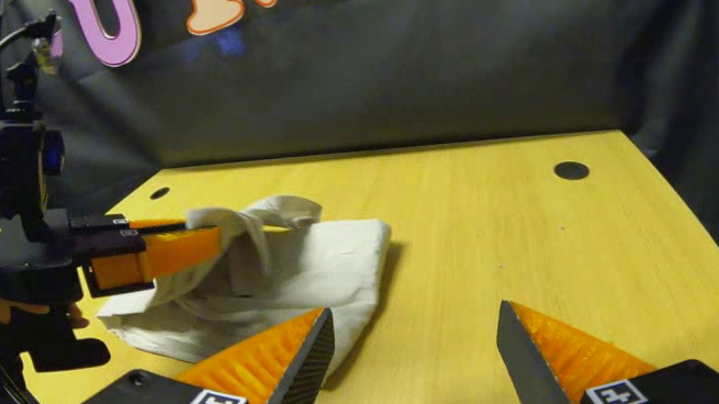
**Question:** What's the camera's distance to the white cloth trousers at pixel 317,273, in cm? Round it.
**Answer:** Maybe 37 cm.

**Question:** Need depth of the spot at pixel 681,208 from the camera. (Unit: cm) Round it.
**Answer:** Roughly 31 cm.

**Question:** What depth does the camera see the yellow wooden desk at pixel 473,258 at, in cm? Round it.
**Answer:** Around 37 cm.

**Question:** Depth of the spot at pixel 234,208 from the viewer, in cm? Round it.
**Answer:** That's 62 cm.

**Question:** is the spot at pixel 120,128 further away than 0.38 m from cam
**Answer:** yes

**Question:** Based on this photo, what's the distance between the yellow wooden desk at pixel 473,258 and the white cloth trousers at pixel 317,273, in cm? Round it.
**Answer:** About 17 cm, straight-line.

